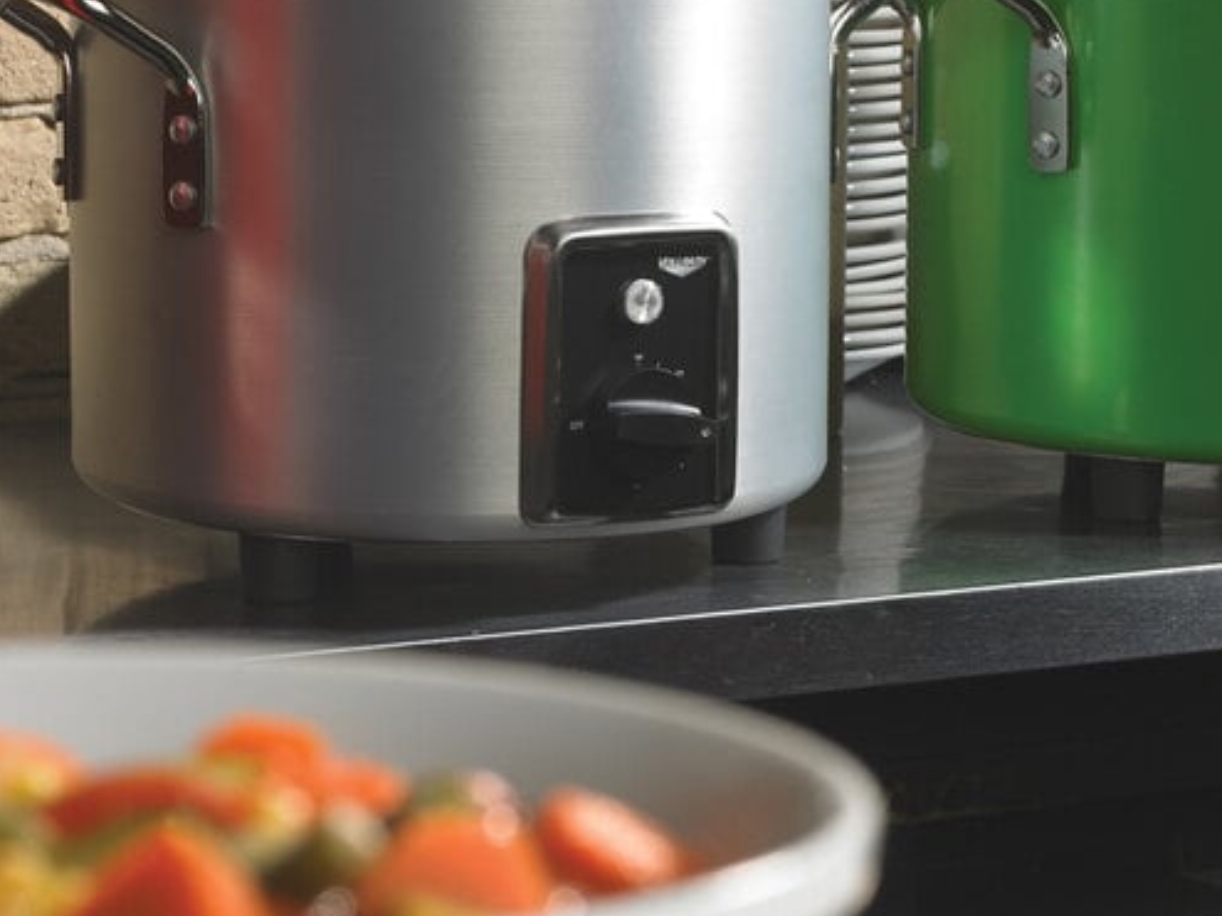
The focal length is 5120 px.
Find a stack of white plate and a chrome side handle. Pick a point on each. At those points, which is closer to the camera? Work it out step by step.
Stack of white plate: at (875, 196), depth ≈ 206.8 cm
Chrome side handle: at (40, 23), depth ≈ 173.2 cm
Comparison: 173.2 < 206.8
Closer: chrome side handle
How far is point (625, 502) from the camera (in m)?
1.701
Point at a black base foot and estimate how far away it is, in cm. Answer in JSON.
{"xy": [292, 569], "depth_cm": 172.9}
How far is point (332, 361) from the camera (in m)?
1.687
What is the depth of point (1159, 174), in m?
1.810
